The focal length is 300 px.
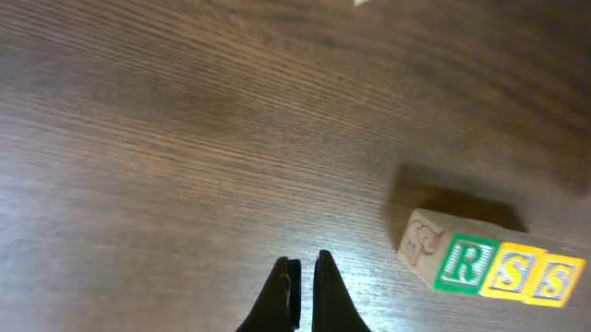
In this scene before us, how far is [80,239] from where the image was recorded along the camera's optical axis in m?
0.127

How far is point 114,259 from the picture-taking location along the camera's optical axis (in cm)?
13.3

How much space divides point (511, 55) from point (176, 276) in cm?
20.2

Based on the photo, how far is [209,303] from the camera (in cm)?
14.9

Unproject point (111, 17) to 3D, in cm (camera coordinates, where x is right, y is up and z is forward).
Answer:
(-6.9, 5.6, 11.1)

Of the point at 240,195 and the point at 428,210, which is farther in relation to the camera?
the point at 428,210

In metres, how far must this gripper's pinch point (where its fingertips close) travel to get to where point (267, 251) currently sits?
0.056

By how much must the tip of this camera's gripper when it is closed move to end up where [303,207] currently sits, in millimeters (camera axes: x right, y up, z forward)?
(5, 13, 53)

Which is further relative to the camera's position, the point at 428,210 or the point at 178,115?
the point at 428,210

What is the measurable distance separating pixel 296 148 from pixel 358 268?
0.077m

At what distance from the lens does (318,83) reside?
13.5 cm

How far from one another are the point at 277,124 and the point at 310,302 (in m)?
0.099

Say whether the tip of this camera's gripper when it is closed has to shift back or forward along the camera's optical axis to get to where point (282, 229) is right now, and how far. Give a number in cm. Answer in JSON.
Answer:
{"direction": "forward", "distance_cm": 5.3}

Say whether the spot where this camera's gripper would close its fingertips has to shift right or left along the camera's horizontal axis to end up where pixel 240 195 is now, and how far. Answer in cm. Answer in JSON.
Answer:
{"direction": "left", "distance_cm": 2.5}

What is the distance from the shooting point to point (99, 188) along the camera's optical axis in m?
0.124

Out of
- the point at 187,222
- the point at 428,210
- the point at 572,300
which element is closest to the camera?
the point at 187,222

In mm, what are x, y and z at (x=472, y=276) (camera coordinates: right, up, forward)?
(85, -53, 143)

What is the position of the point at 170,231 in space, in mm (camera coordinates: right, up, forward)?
(-57, -29, 136)

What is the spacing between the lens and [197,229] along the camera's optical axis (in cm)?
13.8

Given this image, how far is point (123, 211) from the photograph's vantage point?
0.423 feet

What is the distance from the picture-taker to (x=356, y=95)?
0.461ft

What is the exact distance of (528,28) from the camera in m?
0.153

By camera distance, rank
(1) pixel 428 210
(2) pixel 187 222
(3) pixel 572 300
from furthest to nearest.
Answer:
(3) pixel 572 300 → (1) pixel 428 210 → (2) pixel 187 222

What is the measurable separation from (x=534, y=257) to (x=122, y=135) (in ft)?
0.661

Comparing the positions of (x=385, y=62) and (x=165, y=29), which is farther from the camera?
(x=385, y=62)

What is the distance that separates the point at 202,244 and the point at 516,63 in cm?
18.5

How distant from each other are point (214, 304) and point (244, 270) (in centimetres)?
2.3
